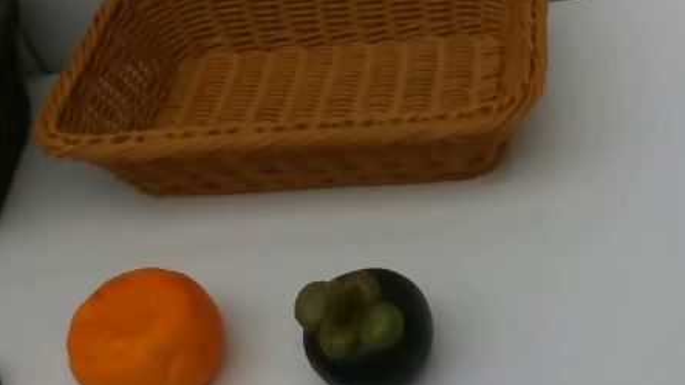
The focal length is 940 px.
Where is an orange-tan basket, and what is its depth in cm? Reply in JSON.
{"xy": [297, 59], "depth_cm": 67.3}
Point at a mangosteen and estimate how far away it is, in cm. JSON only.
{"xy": [368, 331], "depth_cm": 42.1}
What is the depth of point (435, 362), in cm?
46.7
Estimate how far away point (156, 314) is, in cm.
44.4
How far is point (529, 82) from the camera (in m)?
0.512
